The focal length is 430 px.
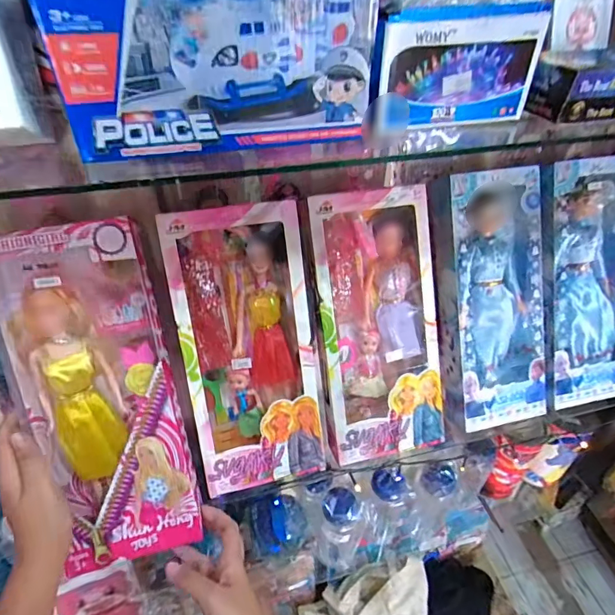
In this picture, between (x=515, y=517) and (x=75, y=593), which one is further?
(x=515, y=517)

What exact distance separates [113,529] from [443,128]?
0.483 metres

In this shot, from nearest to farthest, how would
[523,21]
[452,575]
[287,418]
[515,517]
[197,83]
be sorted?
[197,83] < [523,21] < [287,418] < [452,575] < [515,517]

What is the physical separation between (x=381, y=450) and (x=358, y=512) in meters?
0.216

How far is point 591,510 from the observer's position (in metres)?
1.256

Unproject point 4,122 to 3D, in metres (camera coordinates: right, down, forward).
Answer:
(-0.163, -0.099, 0.230)

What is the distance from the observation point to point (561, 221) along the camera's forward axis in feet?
1.775

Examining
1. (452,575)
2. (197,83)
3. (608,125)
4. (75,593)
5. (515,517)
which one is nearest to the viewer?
(197,83)

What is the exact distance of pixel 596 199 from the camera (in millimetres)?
552

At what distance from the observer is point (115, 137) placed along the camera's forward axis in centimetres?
26.0

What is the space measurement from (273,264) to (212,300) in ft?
0.276

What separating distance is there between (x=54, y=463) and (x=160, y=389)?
0.152m

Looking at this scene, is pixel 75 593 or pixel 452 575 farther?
pixel 452 575

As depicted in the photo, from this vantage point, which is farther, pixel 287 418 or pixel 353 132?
pixel 287 418

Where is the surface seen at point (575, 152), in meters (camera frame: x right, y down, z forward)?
(0.399, -0.230, 0.634)

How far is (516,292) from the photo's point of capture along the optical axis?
55.5cm

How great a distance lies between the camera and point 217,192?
52.7 centimetres

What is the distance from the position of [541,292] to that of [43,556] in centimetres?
60.0

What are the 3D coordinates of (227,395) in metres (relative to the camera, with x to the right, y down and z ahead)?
(-0.097, 0.107, 0.516)

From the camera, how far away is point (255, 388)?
1.678ft

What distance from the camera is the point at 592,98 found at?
32.3cm

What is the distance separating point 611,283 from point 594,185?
0.449 feet

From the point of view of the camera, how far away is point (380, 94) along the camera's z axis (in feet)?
0.980
